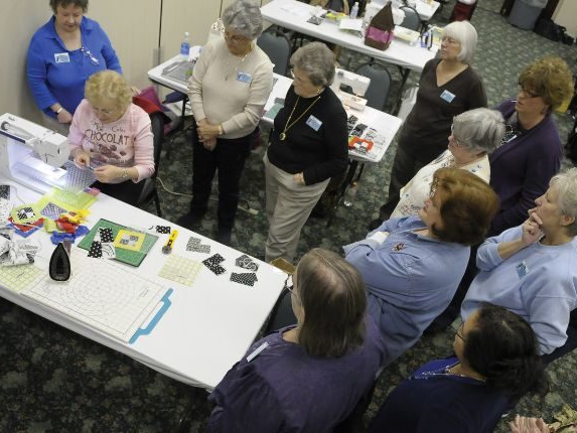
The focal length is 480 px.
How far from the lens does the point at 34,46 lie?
273 cm

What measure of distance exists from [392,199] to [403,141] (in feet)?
1.56

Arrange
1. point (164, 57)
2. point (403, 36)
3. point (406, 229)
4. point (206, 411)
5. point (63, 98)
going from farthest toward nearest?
1. point (403, 36)
2. point (164, 57)
3. point (63, 98)
4. point (206, 411)
5. point (406, 229)

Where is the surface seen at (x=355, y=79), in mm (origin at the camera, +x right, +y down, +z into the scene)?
(536, -1097, 3847)

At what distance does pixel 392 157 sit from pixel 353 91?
1222 mm

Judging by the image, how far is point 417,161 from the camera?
11.6 ft

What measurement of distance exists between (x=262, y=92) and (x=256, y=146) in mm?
1679

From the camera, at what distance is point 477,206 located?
68.3 inches

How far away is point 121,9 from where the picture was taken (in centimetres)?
352

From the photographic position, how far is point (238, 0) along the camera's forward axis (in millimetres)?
2524

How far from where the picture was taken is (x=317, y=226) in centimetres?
386

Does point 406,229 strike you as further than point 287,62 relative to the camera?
No

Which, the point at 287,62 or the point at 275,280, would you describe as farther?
the point at 287,62

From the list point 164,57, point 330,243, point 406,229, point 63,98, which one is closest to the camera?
point 406,229

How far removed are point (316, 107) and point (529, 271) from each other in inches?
48.3

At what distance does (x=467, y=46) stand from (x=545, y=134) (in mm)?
875

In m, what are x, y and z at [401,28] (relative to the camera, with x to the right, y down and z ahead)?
(1.26, -2.10, 5.42)

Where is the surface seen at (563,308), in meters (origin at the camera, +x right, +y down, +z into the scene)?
(1.05, 0.35, 1.89)

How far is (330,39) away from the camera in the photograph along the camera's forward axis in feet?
16.5

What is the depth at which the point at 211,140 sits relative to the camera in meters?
2.89

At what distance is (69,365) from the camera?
2475 millimetres

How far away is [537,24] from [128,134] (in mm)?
9537

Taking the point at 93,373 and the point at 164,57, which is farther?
the point at 164,57
